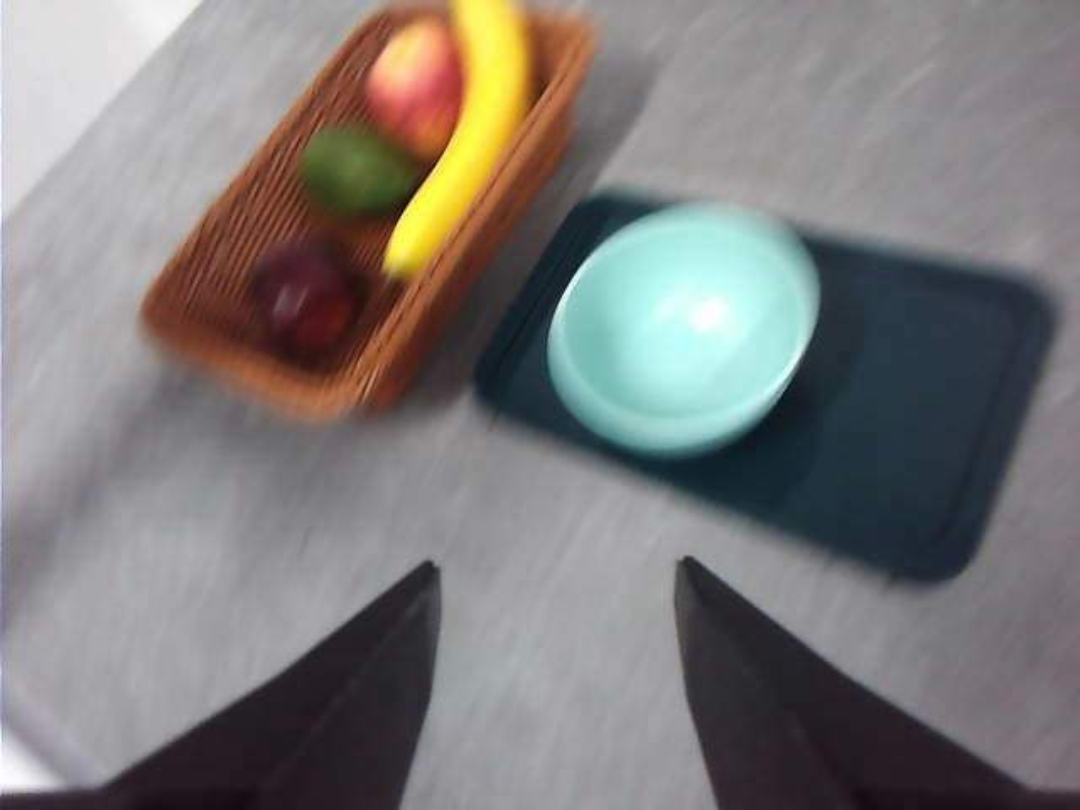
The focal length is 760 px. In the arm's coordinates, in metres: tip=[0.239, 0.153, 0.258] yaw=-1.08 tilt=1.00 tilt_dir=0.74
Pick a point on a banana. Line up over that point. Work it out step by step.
Banana: at (459, 142)
Spot straight below the gripper: (754, 782)
Offset right in the picture ≈ -0.117 m
Offset up in the picture ≈ 0.343 m
Picture right, in the arm's axes = (cos(yaw), sin(yaw)) = (cos(-1.08), sin(-1.08)) = (0.471, -0.882)
Picture up, in the arm's axes = (-sin(yaw), cos(yaw)) = (0.882, 0.471)
Move = offset right × picture right + offset up × picture up = -0.117 × (0.471, -0.882) + 0.343 × (0.882, 0.471) = (0.247, 0.265) m
Target = tip + move = (0.239, 0.153) + (0.247, 0.265) = (0.486, 0.418) m
Length of the move = √(0.247² + 0.265²) = 0.362 m
Lined up before the move (within 0.02 m)? 0.362 ≥ 0.02, so no
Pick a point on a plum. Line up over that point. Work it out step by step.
Plum: at (309, 291)
Spot straight below the gripper: (754, 782)
Offset right in the picture ≈ -0.208 m
Offset up in the picture ≈ 0.253 m
Picture right, in the arm's axes = (cos(yaw), sin(yaw)) = (cos(-1.08), sin(-1.08)) = (0.471, -0.882)
Picture up, in the arm's axes = (-sin(yaw), cos(yaw)) = (0.882, 0.471)
Move = offset right × picture right + offset up × picture up = -0.208 × (0.471, -0.882) + 0.253 × (0.882, 0.471) = (0.125, 0.303) m
Target = tip + move = (0.239, 0.153) + (0.125, 0.303) = (0.364, 0.456) m
Length of the move = √(0.125² + 0.303²) = 0.328 m
Lined up before the move (within 0.02 m)? 0.328 ≥ 0.02, so no
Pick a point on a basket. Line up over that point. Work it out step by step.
Basket: at (218, 345)
Spot straight below the gripper: (754, 782)
Offset right in the picture ≈ -0.272 m
Offset up in the picture ≈ 0.235 m
Picture right, in the arm's axes = (cos(yaw), sin(yaw)) = (cos(-1.08), sin(-1.08)) = (0.471, -0.882)
Picture up, in the arm's axes = (-sin(yaw), cos(yaw)) = (0.882, 0.471)
Move = offset right × picture right + offset up × picture up = -0.272 × (0.471, -0.882) + 0.235 × (0.882, 0.471) = (0.079, 0.351) m
Target = tip + move = (0.239, 0.153) + (0.079, 0.351) = (0.318, 0.504) m
Length of the move = √(0.079² + 0.351²) = 0.360 m
Lined up before the move (within 0.02 m)? 0.360 ≥ 0.02, so no
